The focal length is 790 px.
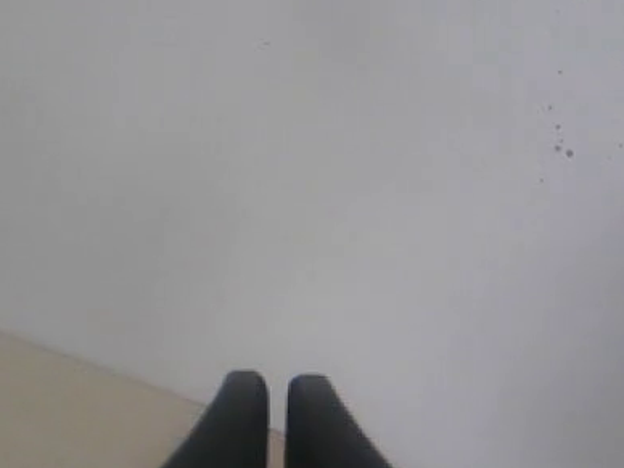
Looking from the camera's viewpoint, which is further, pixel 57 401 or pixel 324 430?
pixel 57 401

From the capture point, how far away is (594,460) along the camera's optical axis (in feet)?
2.213

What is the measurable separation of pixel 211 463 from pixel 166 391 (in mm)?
684

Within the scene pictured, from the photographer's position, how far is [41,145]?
0.696m

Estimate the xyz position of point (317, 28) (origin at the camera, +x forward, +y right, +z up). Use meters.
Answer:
(0.627, 0.004, 0.162)

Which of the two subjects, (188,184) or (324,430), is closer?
(324,430)

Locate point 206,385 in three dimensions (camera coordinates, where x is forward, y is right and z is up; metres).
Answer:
(0.728, -0.098, -0.140)

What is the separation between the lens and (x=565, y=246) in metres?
0.636

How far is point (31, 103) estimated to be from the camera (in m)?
0.687

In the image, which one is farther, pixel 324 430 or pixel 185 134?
pixel 185 134

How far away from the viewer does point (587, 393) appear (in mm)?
662

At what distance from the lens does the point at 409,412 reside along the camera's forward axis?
0.694 m

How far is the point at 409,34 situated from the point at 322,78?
75 millimetres

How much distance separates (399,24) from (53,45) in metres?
0.291

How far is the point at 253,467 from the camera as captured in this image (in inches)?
3.44

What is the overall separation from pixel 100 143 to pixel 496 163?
0.334 meters

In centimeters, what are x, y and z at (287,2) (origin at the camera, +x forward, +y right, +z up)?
(62.7, -2.0, 18.2)

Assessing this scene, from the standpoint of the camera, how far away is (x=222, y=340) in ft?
2.339

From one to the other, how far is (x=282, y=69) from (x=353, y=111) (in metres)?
0.066

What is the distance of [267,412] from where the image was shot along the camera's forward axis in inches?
3.91

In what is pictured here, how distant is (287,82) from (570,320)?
29.9 cm
